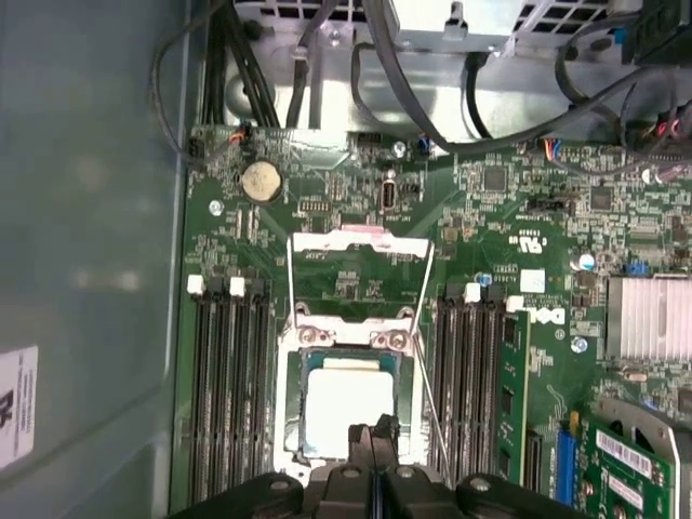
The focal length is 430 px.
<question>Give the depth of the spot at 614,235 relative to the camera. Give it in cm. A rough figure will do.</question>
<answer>23</answer>
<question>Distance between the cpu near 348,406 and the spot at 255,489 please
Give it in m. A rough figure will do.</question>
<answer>0.12</answer>
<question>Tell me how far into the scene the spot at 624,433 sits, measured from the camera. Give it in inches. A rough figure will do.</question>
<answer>7</answer>
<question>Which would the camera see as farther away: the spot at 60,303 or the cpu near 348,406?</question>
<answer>cpu near 348,406</answer>
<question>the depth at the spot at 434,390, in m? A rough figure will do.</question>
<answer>0.22</answer>
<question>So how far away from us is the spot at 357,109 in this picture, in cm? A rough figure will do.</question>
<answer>24</answer>
